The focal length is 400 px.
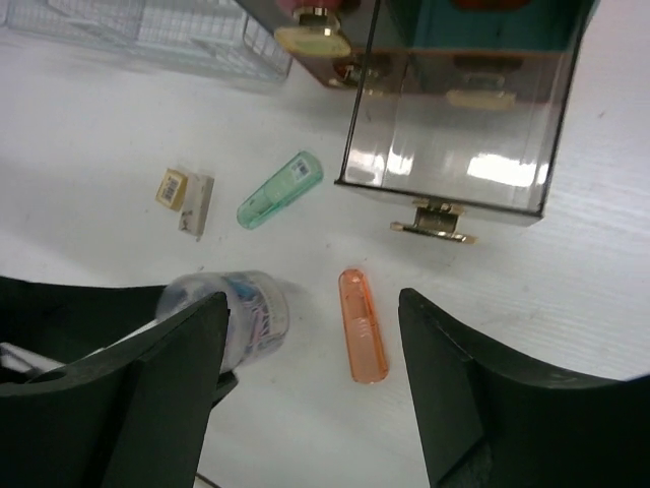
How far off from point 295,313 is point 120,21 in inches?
13.79

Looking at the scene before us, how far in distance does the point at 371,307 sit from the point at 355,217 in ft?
0.23

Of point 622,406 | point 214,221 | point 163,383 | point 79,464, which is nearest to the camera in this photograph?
point 622,406

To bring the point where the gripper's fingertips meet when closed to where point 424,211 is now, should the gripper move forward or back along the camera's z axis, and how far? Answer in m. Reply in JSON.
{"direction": "forward", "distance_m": 0.030}

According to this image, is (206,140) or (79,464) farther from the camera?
(206,140)

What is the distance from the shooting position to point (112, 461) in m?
0.07

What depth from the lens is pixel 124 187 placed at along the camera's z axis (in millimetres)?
406

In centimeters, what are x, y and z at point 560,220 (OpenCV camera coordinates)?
(15.2, -1.7, 26.0)

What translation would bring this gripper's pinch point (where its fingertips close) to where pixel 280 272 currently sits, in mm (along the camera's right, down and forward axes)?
(-33, 3, 188)

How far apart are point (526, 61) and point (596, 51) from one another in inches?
3.40

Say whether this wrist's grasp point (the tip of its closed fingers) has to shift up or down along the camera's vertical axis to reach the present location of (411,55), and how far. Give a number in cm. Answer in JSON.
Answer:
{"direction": "up", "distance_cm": 12.8}

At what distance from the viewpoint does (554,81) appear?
0.22m

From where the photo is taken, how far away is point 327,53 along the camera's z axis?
212 millimetres

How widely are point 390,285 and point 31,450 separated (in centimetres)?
26.3

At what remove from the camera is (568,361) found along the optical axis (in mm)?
257

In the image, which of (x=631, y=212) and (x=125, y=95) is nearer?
(x=631, y=212)

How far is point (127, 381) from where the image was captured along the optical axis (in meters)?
0.07

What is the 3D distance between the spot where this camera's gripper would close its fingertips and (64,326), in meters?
0.13

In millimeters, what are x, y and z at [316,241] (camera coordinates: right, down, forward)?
(-9, -4, 326)

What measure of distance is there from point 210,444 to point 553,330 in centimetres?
30.2

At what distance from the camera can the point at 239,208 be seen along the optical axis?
1.124ft

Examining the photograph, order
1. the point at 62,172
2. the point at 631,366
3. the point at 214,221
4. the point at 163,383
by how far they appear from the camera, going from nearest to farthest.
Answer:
the point at 163,383
the point at 631,366
the point at 214,221
the point at 62,172

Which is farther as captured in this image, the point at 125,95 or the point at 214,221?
the point at 125,95

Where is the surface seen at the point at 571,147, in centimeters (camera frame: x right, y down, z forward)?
(15.9, -6.4, 25.8)

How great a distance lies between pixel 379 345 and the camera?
11.66 inches

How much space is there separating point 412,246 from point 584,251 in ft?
0.36

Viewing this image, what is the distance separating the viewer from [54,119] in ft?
1.47
